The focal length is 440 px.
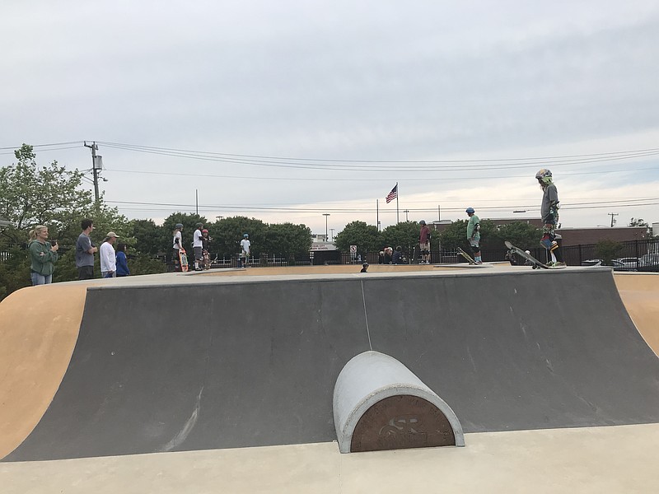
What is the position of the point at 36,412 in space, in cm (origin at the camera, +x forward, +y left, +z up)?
(434, 287, -162)

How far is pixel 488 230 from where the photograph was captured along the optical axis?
177ft

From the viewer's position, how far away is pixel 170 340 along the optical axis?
5.03 metres

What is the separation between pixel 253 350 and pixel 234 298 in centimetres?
77

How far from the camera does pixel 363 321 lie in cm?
524

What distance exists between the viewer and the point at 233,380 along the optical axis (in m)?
4.58

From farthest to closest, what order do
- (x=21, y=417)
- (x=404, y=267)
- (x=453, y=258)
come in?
(x=453, y=258), (x=404, y=267), (x=21, y=417)

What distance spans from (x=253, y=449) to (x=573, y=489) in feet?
7.92

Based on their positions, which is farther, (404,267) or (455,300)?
(404,267)

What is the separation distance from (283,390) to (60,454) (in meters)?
1.99

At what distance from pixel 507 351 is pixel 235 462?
10.6 ft

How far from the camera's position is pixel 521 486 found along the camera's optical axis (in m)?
2.96

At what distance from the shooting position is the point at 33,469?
3.53 metres

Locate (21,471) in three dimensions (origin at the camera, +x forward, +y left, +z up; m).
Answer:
(3.50, 2.43, -1.77)

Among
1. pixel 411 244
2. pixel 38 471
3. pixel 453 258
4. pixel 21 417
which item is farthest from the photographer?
pixel 411 244

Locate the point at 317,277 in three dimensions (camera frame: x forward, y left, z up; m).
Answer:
(5.71, 0.15, -0.39)

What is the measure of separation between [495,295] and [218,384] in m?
3.51

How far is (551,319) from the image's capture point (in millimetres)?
5441

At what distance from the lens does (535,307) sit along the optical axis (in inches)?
218

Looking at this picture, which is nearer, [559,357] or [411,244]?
[559,357]

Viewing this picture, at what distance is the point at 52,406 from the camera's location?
14.4 feet

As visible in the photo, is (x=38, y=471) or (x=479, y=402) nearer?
(x=38, y=471)

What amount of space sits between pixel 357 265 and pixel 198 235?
918 centimetres
